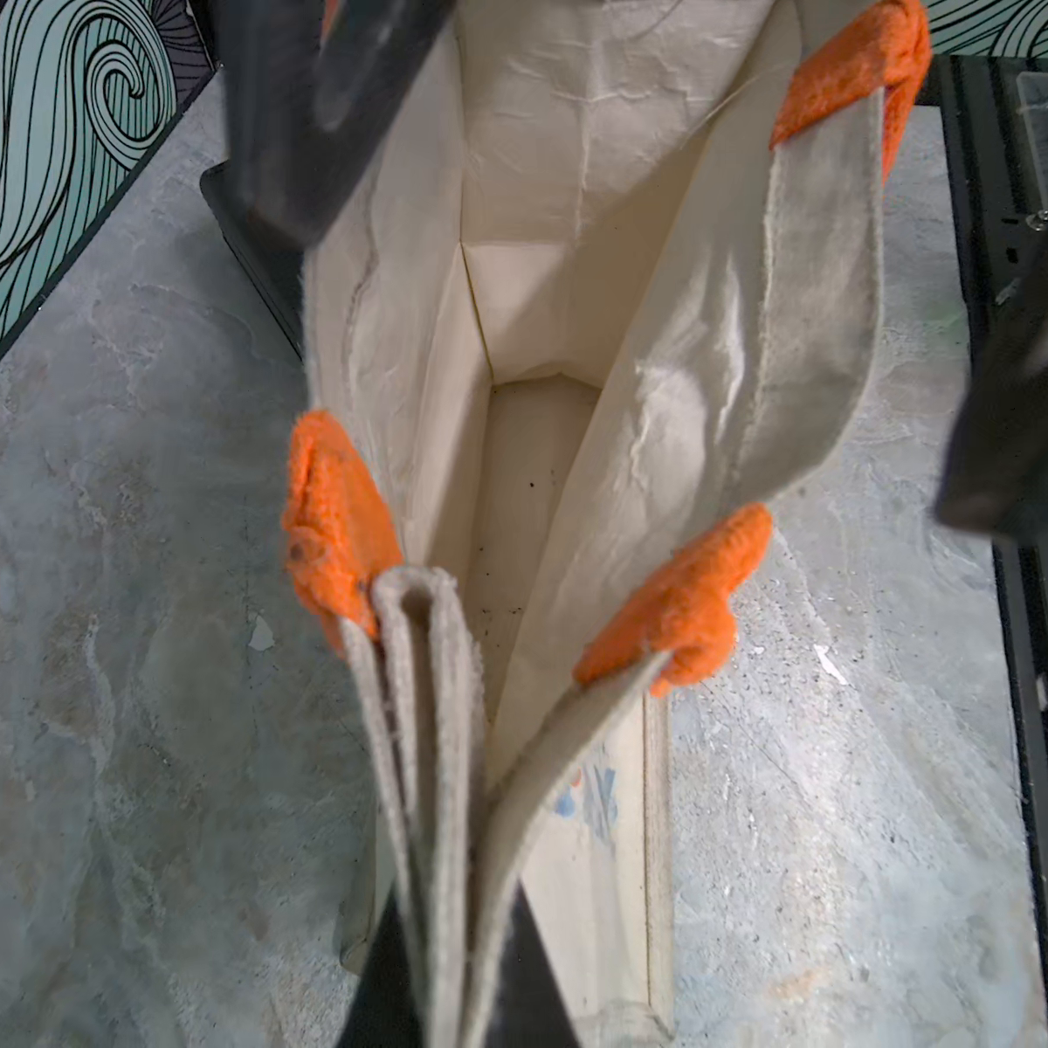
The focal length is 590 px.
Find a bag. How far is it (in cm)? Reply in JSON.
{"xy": [590, 274], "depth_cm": 24.8}
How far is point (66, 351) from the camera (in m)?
0.477
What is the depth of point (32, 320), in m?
0.499
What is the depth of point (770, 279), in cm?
13.4
